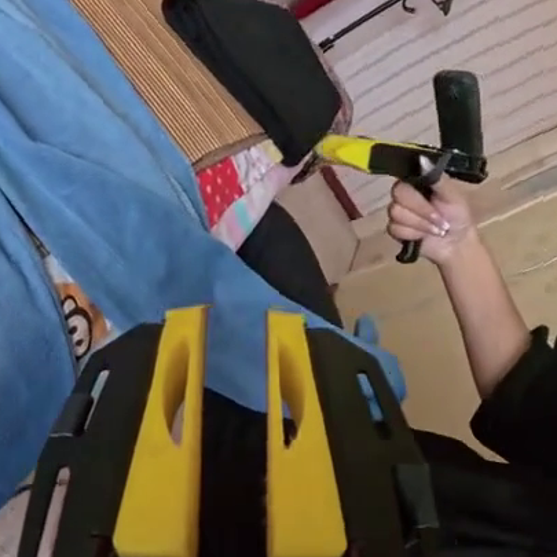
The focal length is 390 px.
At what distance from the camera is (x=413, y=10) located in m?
1.978

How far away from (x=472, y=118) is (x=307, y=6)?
2277mm

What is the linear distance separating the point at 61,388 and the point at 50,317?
0.176 feet

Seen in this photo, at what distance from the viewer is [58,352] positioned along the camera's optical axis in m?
0.229

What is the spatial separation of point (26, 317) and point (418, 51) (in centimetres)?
270.0

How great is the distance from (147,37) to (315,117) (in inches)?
13.59

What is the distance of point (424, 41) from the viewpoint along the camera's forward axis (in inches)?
84.98

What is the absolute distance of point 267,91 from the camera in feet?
1.939

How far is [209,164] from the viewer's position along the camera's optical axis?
0.448 metres

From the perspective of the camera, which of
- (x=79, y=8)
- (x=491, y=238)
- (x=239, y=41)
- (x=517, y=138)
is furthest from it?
(x=517, y=138)

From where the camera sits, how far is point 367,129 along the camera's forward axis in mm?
2556

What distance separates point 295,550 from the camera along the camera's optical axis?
0.187ft

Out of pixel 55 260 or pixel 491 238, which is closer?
pixel 55 260

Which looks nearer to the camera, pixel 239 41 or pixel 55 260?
pixel 55 260

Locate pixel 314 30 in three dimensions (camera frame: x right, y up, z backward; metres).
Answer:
(0.254, 1.576, -2.218)

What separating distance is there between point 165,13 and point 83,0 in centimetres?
17.7

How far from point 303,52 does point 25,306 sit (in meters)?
0.762

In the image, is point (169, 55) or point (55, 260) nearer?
point (55, 260)

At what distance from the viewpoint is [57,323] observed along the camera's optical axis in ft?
0.742

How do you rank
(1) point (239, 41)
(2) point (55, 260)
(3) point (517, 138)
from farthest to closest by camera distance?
(3) point (517, 138) → (1) point (239, 41) → (2) point (55, 260)

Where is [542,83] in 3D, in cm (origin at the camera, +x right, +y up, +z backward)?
(176.1, 132.5, -209.6)

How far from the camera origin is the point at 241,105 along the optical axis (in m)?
0.589

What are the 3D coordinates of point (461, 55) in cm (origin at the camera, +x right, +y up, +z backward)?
(118.7, 144.1, -215.1)
